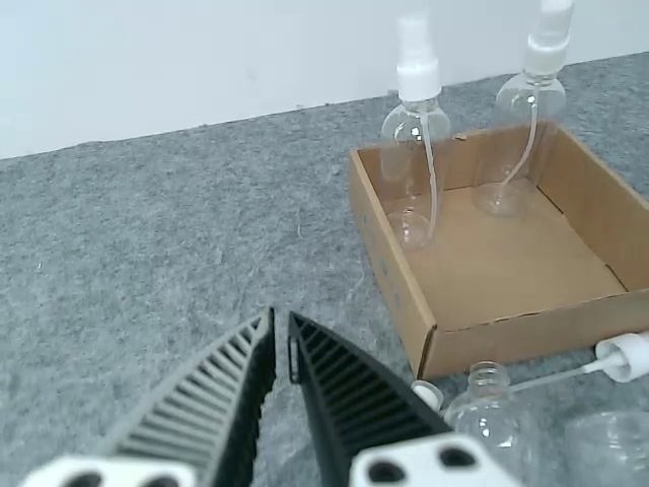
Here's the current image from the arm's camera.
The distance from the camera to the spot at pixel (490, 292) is 0.334 meters.
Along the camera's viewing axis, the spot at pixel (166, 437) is 0.085 meters out.
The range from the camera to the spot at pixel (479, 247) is 0.367 meters.
